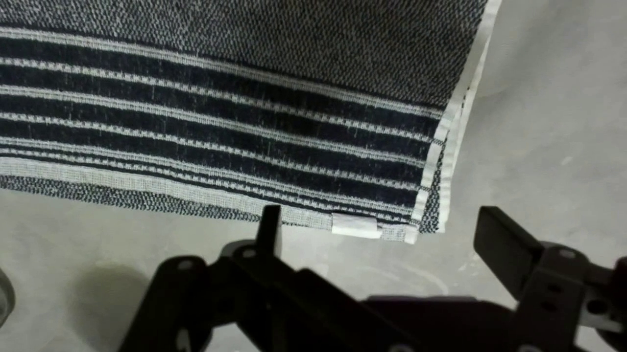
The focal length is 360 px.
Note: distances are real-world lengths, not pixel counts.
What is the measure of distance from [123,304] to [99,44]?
230 mm

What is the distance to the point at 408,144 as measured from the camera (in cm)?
28.2

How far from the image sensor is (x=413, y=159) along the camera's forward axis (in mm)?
285

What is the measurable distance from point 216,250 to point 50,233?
144 millimetres

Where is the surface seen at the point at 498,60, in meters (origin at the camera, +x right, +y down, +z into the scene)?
(0.139, -0.088, 0.272)

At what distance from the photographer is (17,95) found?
0.866ft

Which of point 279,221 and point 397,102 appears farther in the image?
point 397,102

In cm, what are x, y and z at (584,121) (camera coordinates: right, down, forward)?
(21.6, -4.5, 28.8)

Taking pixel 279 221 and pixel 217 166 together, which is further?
pixel 217 166

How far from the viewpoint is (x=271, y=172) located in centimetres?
28.5

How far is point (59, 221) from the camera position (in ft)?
1.01

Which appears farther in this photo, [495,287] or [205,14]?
[495,287]

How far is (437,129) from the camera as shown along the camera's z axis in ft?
0.91

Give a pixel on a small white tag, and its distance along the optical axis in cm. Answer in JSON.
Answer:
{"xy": [356, 225], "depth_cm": 29.9}

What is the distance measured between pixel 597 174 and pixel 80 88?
1.363 feet

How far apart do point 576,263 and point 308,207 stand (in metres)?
0.20

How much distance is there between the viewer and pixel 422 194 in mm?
291

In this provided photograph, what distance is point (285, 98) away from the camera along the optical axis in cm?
26.6
